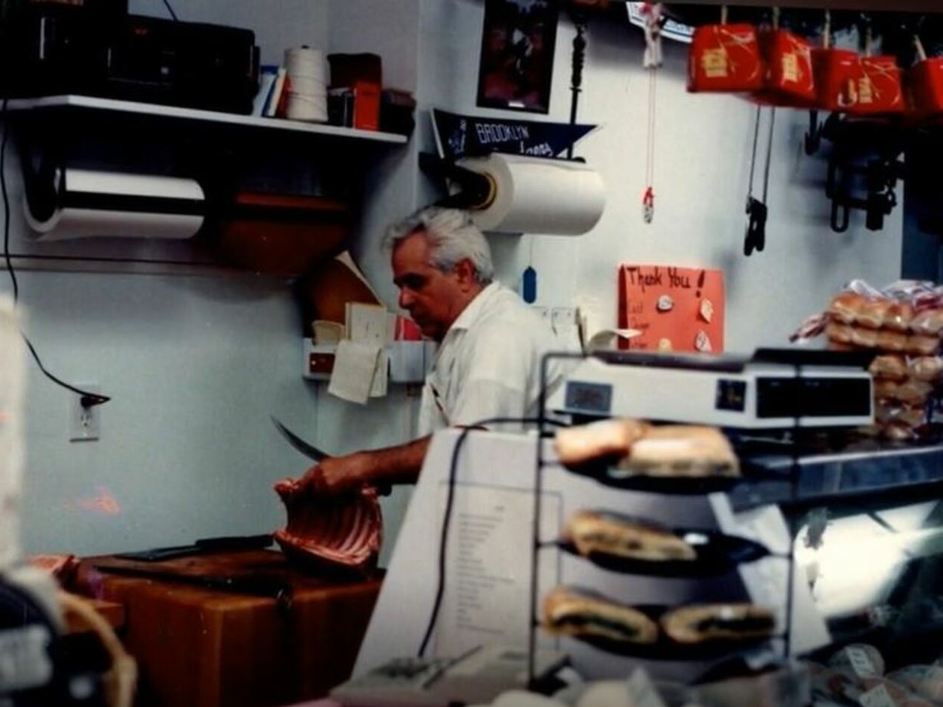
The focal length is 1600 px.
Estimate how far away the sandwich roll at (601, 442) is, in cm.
191.2
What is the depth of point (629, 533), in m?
1.92
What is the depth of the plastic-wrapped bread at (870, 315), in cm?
297.9
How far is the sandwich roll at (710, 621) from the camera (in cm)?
191.7
